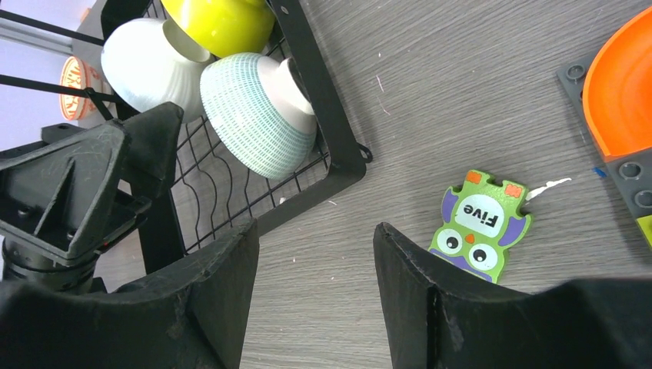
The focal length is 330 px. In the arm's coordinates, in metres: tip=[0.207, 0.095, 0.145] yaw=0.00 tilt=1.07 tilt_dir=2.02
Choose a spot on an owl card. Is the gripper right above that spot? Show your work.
Owl card: at (485, 226)
Spot straight below the gripper: (427, 218)
Error right in the image ~ 0.046 m
Error up in the image ~ -0.003 m
Image right, in the arm's axes = (cos(yaw), sin(yaw)) = (cos(0.00), sin(0.00)) = (1.000, 0.000)
Image up, in the arm's axes = (-sin(yaw), cos(yaw)) = (0.000, 1.000)
Move = error right * image right + error up * image up = 0.046 * (1.000, 0.000) + (-0.003) * (0.000, 1.000) = (0.046, -0.003) m
Target = tip + move = (0.207, 0.095) + (0.046, -0.003) = (0.253, 0.092) m
Length of the move = sqrt(0.046**2 + (-0.003)**2) = 0.046 m
Lined up (within 0.02 m)? 0.046 >= 0.02, so no
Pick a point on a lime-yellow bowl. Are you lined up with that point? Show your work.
Lime-yellow bowl: at (227, 24)
Spot straight below the gripper: (427, 218)
Error right in the image ~ -0.139 m
Error up in the image ~ 0.164 m
Image right, in the arm's axes = (cos(yaw), sin(yaw)) = (cos(0.00), sin(0.00)) = (1.000, 0.000)
Image up, in the arm's axes = (-sin(yaw), cos(yaw)) = (0.000, 1.000)
Move = error right * image right + error up * image up = -0.139 * (1.000, 0.000) + 0.164 * (0.000, 1.000) = (-0.139, 0.164) m
Target = tip + move = (0.207, 0.095) + (-0.139, 0.164) = (0.068, 0.259) m
Length of the move = sqrt((-0.139)**2 + 0.164**2) = 0.215 m
Lined up (within 0.02 m)? 0.215 >= 0.02, so no
